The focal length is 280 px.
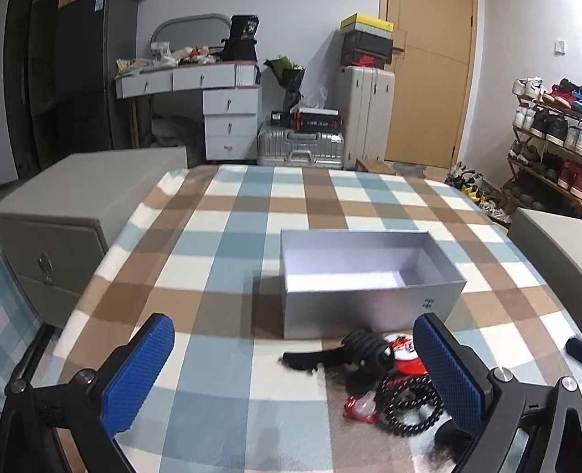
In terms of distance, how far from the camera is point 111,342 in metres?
0.225

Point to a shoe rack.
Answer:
(557, 145)

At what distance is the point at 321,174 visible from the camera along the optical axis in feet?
2.064

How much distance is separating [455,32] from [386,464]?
266.5cm

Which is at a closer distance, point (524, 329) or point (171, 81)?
point (524, 329)

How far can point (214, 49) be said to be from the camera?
5.005 feet

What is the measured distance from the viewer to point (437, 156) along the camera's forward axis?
2196mm

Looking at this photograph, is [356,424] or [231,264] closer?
[356,424]

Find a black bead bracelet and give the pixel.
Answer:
(406, 404)

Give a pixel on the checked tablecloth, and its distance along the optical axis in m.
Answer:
[220,254], 0.362 m

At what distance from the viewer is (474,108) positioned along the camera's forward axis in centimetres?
190.6

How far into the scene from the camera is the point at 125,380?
0.213ft

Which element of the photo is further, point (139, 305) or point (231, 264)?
point (231, 264)

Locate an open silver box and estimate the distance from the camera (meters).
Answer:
(365, 276), 0.336 meters

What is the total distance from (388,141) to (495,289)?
207.6 centimetres

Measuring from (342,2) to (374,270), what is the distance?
2125 millimetres

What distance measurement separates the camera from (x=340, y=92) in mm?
1703

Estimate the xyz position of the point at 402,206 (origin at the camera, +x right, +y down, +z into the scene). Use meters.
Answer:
(0.217, -0.059, 0.518)

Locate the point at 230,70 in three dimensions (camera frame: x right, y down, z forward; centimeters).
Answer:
(-35.4, -96.5, 140.1)

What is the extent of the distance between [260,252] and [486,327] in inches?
12.05

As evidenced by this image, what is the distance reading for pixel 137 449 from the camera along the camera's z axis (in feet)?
0.473
